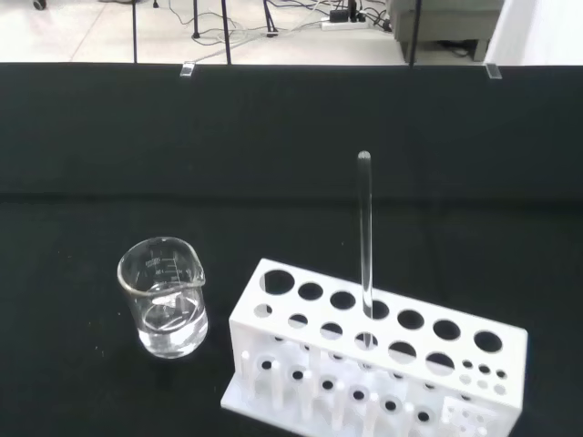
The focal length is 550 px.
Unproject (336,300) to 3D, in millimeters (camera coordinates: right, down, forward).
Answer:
(36, 70, 476)

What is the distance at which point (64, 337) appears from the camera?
1.785ft

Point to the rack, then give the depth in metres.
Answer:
(374,360), 0.421 metres

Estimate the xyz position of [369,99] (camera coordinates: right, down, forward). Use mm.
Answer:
(115, -183, 852)

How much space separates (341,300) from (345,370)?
0.227 feet

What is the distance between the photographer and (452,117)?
814 mm

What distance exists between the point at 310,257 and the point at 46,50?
2.380 meters

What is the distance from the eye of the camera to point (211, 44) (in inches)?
101.71

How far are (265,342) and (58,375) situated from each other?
19.1 cm

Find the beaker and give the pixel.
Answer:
(165, 296)

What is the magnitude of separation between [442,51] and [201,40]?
1.094m

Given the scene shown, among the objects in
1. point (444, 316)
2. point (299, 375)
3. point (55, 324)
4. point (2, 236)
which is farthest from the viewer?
point (2, 236)

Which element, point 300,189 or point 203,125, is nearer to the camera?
point 300,189

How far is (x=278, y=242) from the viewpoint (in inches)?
24.98

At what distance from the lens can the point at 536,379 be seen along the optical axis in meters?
0.509

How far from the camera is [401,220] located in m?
0.659

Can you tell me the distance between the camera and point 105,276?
600 millimetres

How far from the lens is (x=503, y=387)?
40.7 centimetres

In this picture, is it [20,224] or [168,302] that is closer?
[168,302]
